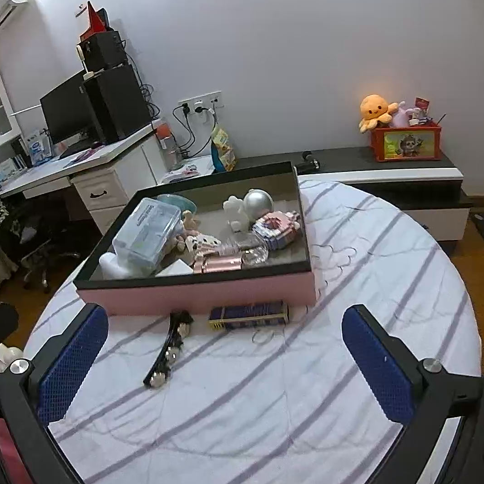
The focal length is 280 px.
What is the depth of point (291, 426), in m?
0.167
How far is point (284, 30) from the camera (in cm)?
104.4
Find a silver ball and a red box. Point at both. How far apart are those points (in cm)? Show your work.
Silver ball: at (257, 202), depth ~ 37.1 cm
Red box: at (416, 142), depth ~ 96.4 cm
Difference across the image ~ 85.9 cm
Depth difference = 96.4 - 37.1 = 59.3 cm
Distance = sqrt(difference across the image**2 + depth difference**2) = sqrt(85.9**2 + 59.3**2) = 104.4 cm
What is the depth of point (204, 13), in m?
1.085
